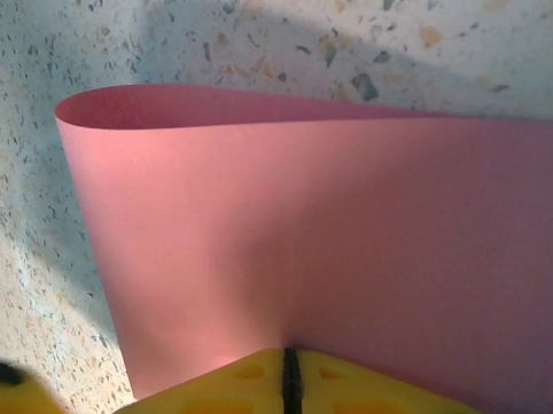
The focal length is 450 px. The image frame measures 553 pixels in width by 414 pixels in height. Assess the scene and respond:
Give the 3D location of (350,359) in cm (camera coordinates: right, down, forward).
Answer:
(1.4, 2.8, 8.3)

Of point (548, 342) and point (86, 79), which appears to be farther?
point (86, 79)

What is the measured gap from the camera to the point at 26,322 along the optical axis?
192 mm

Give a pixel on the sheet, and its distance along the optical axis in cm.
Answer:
(353, 234), 7.4 cm

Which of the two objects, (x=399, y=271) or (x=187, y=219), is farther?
(x=187, y=219)

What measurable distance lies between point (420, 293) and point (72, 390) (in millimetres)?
159

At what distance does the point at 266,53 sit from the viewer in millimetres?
80

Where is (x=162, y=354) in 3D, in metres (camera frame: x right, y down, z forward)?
(-0.029, 0.038, 0.115)

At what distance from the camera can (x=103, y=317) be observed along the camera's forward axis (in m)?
0.145

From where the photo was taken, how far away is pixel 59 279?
0.160m

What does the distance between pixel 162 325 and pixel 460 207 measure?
77 millimetres

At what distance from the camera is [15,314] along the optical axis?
0.199 metres

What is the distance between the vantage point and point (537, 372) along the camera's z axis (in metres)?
0.063

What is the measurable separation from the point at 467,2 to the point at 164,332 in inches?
3.70

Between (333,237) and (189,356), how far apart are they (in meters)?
0.053

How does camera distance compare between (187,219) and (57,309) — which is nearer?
(187,219)

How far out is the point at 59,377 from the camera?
18.4cm

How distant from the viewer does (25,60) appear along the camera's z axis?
0.137 m
